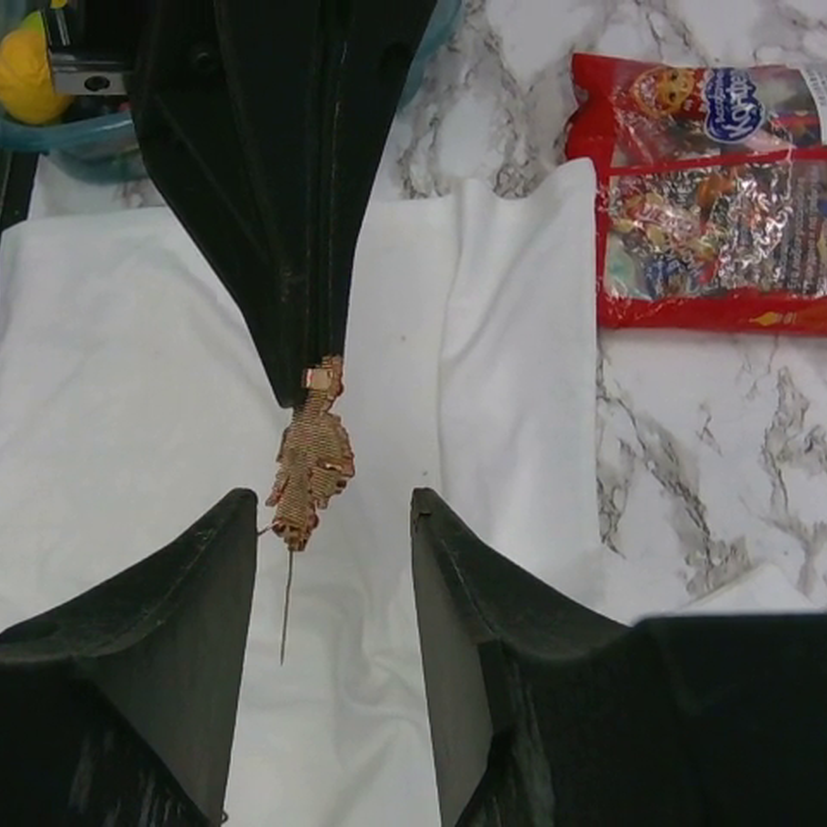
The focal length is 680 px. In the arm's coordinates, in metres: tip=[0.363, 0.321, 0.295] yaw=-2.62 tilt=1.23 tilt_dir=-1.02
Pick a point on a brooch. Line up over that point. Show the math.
Brooch: pixel (312, 453)
Where the gripper would land: (332, 507)
Offset right in the image ≈ -0.005 m
Offset up in the image ≈ 0.013 m
Image right, in the arm's axes = (cos(yaw), sin(yaw)) = (cos(-2.62), sin(-2.62)) = (-0.867, -0.498)
Image up, in the arm's axes = (-sin(yaw), cos(yaw)) = (0.498, -0.867)
Move = offset right × image right + offset up × image up = -0.005 × (-0.867, -0.498) + 0.013 × (0.498, -0.867) = (0.011, -0.009) m
Target = tip + move = (0.363, 0.321) + (0.011, -0.009) = (0.374, 0.312) m
Distance to move = √(0.011² + (-0.009)²) = 0.014 m
Lined up to begin with (within 0.02 m)? 0.014 < 0.02, so yes
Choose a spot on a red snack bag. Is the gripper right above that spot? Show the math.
Red snack bag: pixel (743, 192)
Where the gripper would land: (332, 507)
Offset right in the image ≈ 0.231 m
Offset up in the image ≈ 0.243 m
Image right, in the arm's axes = (cos(yaw), sin(yaw)) = (cos(-2.62), sin(-2.62)) = (-0.867, -0.498)
Image up, in the arm's axes = (-sin(yaw), cos(yaw)) = (0.498, -0.867)
Move = offset right × image right + offset up × image up = 0.231 × (-0.867, -0.498) + 0.243 × (0.498, -0.867) = (-0.079, -0.326) m
Target = tip + move = (0.363, 0.321) + (-0.079, -0.326) = (0.284, -0.005) m
Distance to move = √((-0.079)² + (-0.326)²) = 0.335 m
Lined up (within 0.02 m)? 0.335 ≥ 0.02, so no
